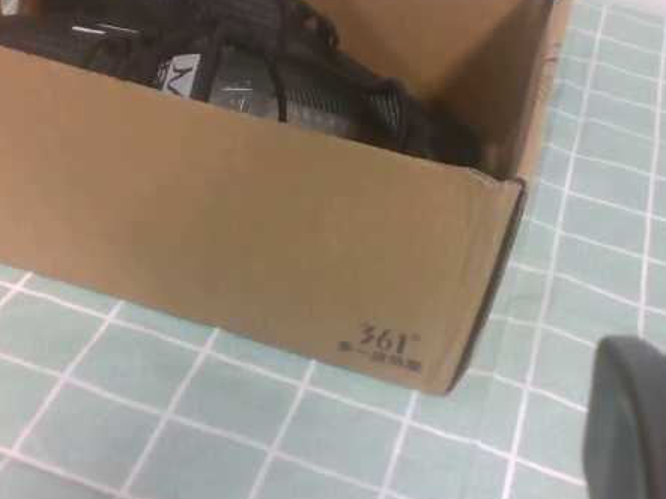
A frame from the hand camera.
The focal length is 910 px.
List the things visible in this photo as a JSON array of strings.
["open brown cardboard box", "black and grey items inside the box", "light green surface with a white grid pattern", "dark rounded object at the right edge"]
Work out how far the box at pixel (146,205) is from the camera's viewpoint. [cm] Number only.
38.0
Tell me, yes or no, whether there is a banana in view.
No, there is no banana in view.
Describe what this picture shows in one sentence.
An open brown cardboard box holding dark items sits on a light green surface with a white grid pattern, with a dark rounded object, probably part of the gripper, at the right edge.
